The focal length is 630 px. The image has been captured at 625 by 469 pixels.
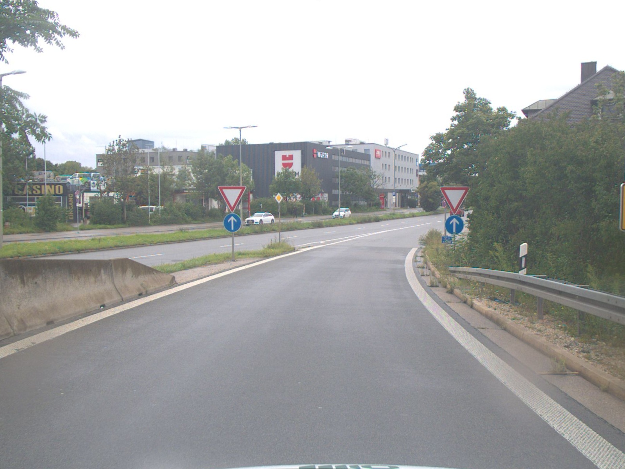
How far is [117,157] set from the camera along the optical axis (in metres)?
66.6

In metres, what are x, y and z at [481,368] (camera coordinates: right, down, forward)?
(1.92, 1.45, 7.17)

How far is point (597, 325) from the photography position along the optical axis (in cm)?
894

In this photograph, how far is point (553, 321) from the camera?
35.0ft

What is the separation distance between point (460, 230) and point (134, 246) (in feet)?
65.2

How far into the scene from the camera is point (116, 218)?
206ft

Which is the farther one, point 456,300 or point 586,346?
point 456,300

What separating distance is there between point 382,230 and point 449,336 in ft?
164

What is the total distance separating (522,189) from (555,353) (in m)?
11.3

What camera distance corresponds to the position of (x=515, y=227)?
19923 mm

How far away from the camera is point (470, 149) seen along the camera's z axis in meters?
25.0

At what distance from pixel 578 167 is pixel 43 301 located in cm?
1147

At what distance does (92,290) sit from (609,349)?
27.5 feet

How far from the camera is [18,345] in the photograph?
306 inches

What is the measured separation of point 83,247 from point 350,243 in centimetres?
1627

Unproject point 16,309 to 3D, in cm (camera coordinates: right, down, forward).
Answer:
(-409, 99, 877)

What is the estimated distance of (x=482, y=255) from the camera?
22.4 meters

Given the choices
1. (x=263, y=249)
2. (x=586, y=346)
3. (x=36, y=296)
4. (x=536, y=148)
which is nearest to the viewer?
(x=586, y=346)

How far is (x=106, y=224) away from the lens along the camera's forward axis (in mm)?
62406

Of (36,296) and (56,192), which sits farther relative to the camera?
(56,192)

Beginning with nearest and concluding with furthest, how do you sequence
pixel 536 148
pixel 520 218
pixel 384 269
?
pixel 536 148
pixel 520 218
pixel 384 269

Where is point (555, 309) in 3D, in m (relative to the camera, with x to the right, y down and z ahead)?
(4.63, 1.36, 11.98)

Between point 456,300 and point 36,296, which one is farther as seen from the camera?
point 456,300
